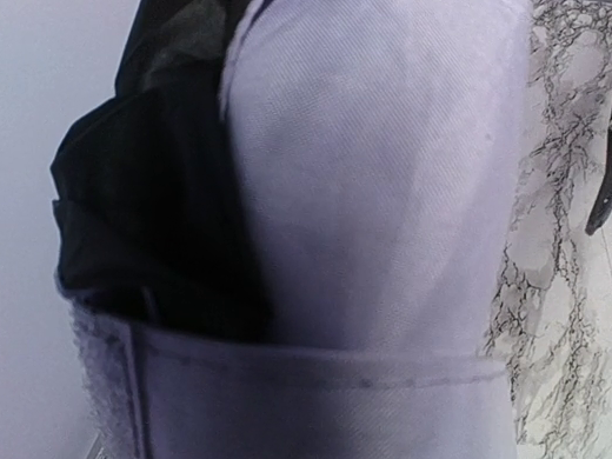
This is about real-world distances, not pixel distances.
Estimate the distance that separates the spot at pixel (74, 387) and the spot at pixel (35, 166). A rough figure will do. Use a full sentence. The distance of the spot at pixel (74, 387) from the spot at pixel (35, 166) is about 308 millimetres.
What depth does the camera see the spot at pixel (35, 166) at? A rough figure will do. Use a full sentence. From the viewpoint of this photo, the spot at pixel (35, 166) is 370 millimetres away.
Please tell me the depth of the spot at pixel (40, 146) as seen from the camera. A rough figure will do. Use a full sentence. The picture puts the spot at pixel (40, 146) at a depth of 367 millimetres.
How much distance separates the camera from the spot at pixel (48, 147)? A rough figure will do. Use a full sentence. In this image, the depth of the spot at pixel (48, 147) is roughly 375 millimetres.
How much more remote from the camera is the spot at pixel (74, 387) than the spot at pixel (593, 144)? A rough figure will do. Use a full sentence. The distance from the camera to the spot at pixel (74, 387) exceeds that to the spot at pixel (593, 144) by 140 millimetres.
